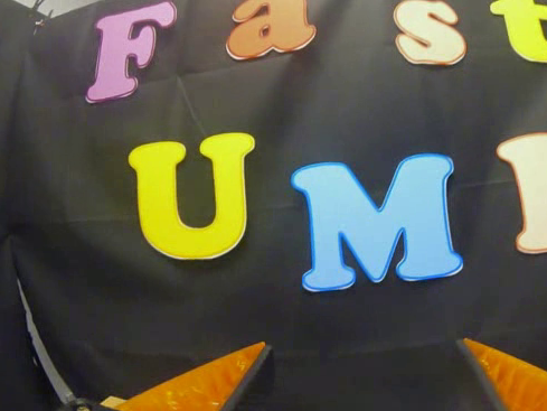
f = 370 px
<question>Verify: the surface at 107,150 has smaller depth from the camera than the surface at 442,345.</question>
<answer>No</answer>
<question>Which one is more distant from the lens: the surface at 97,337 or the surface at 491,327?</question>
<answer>The surface at 97,337</answer>
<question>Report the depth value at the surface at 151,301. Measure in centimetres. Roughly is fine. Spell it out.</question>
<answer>Ninety-one centimetres</answer>
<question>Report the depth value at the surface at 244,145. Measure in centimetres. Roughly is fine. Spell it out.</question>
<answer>Ninety centimetres</answer>
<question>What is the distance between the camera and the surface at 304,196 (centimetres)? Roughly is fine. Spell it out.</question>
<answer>Eighty-six centimetres</answer>
